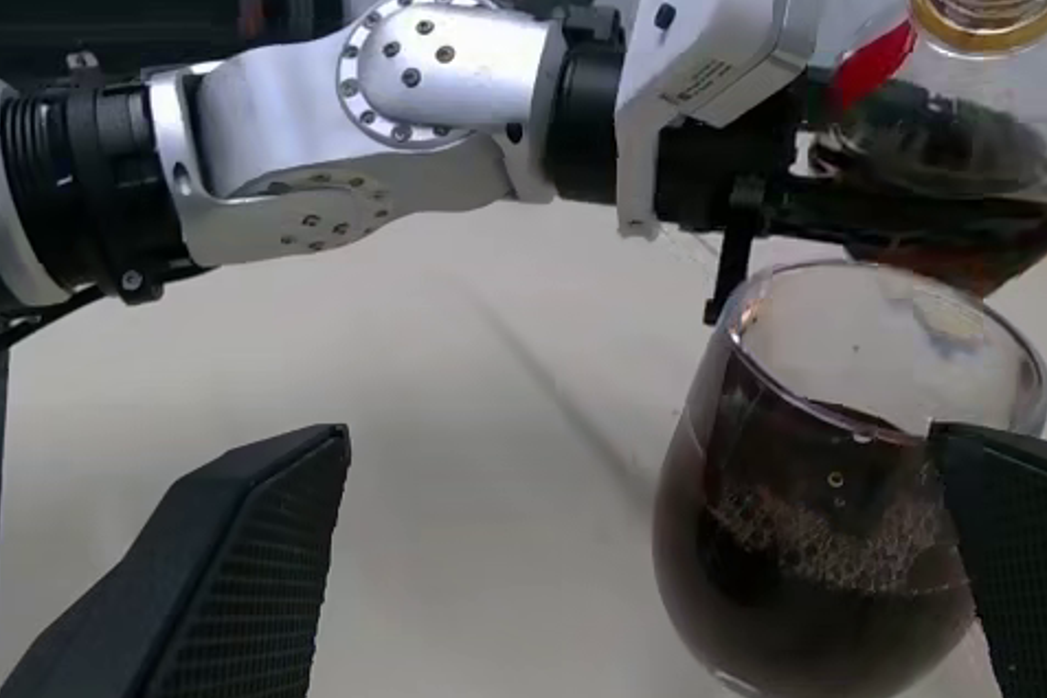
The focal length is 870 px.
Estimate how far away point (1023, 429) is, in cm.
14.1
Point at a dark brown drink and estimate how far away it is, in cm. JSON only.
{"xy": [808, 567], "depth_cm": 15.4}
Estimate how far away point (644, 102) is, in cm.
21.2
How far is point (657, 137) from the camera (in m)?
0.230
